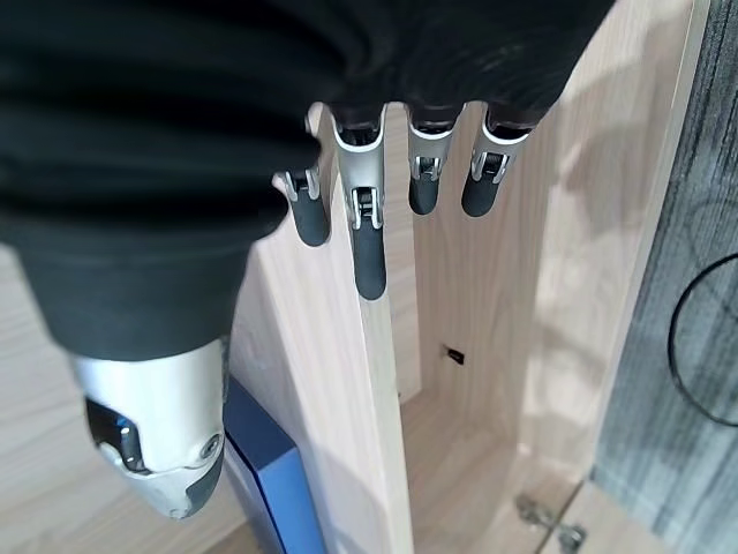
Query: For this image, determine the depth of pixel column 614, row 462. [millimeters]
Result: about 613mm
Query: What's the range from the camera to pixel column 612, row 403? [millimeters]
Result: about 579mm
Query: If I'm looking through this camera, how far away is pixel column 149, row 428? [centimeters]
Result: about 7.0cm
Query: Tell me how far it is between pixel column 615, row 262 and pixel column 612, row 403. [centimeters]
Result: about 27.0cm
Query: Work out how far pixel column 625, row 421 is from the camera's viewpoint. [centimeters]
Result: about 57.3cm
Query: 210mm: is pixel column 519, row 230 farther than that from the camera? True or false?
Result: true
